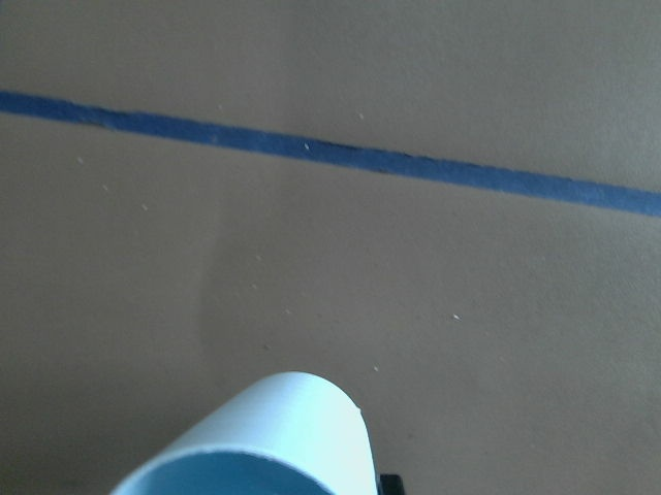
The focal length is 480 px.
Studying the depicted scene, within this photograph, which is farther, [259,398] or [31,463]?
[31,463]

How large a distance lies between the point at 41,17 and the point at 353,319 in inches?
7.73

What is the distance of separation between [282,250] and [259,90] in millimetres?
71

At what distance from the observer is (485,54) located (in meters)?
0.205

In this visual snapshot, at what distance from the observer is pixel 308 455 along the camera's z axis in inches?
4.63

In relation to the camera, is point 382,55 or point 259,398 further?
point 382,55

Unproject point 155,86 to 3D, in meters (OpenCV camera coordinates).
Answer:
(-0.079, -0.072, 0.213)

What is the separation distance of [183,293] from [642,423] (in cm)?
21.1

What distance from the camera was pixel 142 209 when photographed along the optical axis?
216 millimetres

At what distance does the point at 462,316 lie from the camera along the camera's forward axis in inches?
8.29

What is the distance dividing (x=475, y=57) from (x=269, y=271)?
0.425 ft

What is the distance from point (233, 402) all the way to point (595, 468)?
166 mm

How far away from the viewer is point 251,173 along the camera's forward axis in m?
0.213

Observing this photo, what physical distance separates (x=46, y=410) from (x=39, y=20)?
18.0cm

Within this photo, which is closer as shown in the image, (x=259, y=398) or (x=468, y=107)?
(x=259, y=398)

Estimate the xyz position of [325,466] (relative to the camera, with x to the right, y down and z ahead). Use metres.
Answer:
(-0.001, 0.054, 0.116)

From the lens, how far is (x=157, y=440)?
0.219 metres

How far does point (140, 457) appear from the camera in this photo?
220 millimetres

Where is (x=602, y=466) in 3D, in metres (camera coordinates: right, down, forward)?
(0.120, 0.098, 0.210)

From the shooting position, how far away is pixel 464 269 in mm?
210

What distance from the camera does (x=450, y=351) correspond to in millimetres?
211
